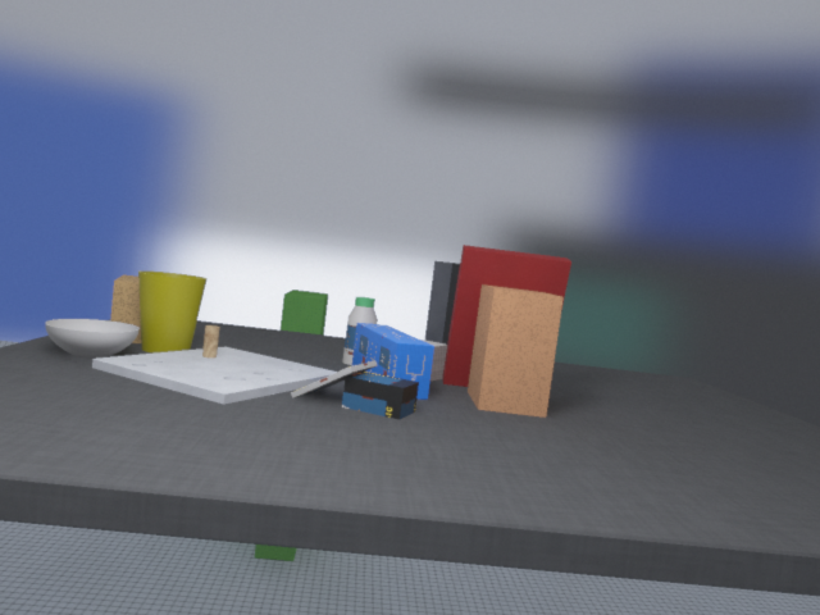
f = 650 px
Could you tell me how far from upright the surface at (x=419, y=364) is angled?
Roughly 0 deg
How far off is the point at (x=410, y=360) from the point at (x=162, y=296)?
Roughly 34.0 centimetres
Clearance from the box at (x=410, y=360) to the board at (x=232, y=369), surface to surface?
Roughly 4.1 centimetres
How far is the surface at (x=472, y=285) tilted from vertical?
Roughly 12 deg
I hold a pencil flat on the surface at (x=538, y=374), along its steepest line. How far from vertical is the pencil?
Roughly 0 deg
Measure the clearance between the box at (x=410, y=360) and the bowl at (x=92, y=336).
Roughly 28.7 centimetres
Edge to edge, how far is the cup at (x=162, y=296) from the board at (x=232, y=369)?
Roughly 1.8 centimetres
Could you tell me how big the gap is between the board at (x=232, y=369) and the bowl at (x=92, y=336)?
Roughly 2.0 centimetres
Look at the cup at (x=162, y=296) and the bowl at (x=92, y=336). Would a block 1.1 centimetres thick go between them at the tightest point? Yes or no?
Yes
